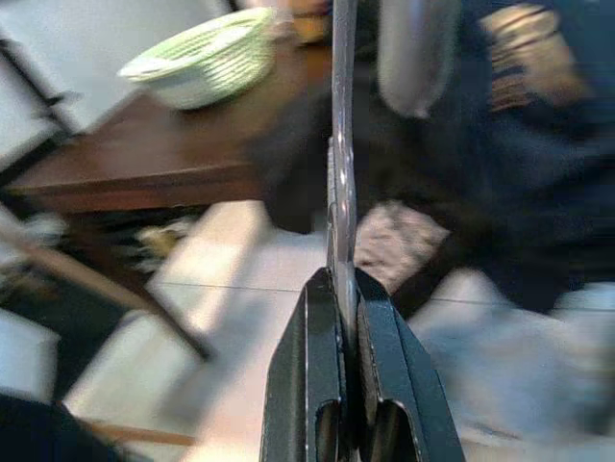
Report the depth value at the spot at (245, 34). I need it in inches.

25 in.

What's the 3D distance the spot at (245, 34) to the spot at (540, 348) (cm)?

83 cm.

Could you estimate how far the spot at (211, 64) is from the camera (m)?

0.64 m.

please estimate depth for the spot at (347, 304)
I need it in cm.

8 cm.

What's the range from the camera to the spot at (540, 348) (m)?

0.80 m.

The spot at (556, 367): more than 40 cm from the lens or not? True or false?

True.

